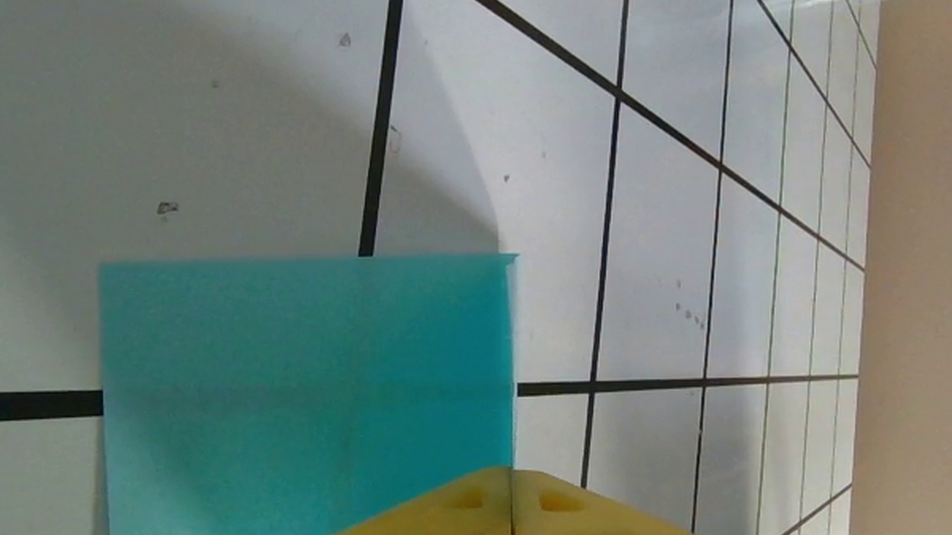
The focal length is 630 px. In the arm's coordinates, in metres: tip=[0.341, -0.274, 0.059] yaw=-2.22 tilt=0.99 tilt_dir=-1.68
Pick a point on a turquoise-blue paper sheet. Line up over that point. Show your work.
Turquoise-blue paper sheet: at (292, 397)
Going straight down, the gripper lands at: (315, 446)
Error right in the image: about -0.005 m
Error up in the image: about 0.010 m
Image right, in the arm's axes = (cos(yaw), sin(yaw)) = (cos(-2.22), sin(-2.22)) = (-0.605, -0.797)
Image up, in the arm's axes = (-sin(yaw), cos(yaw)) = (0.797, -0.605)
Move = error right * image right + error up * image up = -0.005 * (-0.605, -0.797) + 0.010 * (0.797, -0.605) = (0.011, -0.002) m
Goal = tip + move = (0.341, -0.274) + (0.011, -0.002) = (0.352, -0.276) m
Length of the move = sqrt(0.011^2 + (-0.002)^2) = 0.011 m
Lined up already (within 0.02 m)? 0.011 < 0.02, so yes
